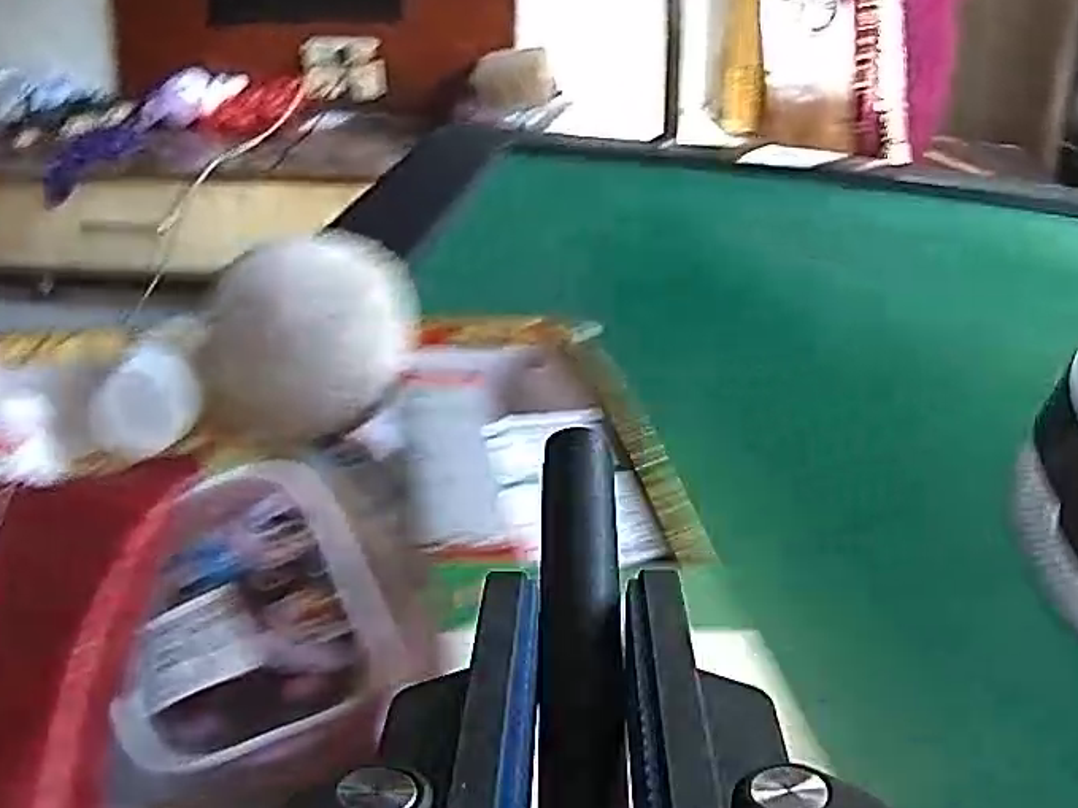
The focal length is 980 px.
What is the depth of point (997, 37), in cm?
191.5
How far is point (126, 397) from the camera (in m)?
0.267
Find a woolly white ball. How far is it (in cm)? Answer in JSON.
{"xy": [304, 348], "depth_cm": 27.3}
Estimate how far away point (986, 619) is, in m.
0.281
